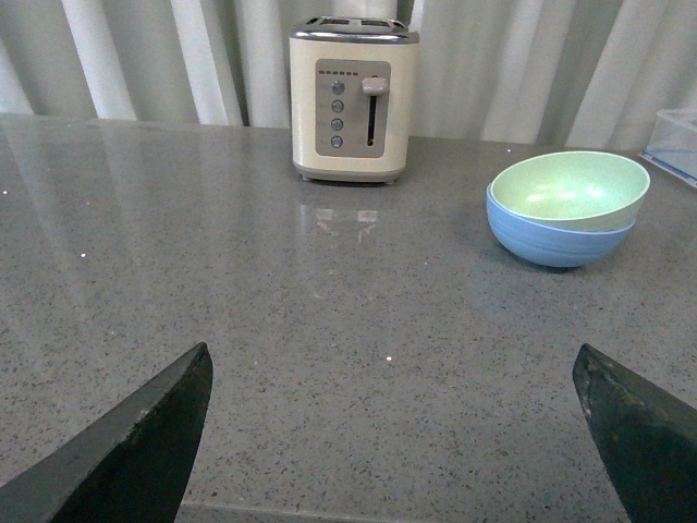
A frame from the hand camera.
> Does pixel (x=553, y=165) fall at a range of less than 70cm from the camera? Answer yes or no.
yes
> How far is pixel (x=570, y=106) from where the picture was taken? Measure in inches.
Around 29.8in.
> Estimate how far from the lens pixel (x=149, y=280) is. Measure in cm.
It's roughly 37.5cm from the lens.
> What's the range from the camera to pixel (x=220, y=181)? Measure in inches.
I'd say 22.6in.
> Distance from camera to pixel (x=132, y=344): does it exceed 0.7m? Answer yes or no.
no
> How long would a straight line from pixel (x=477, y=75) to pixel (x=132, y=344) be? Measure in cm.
About 67.2cm apart.
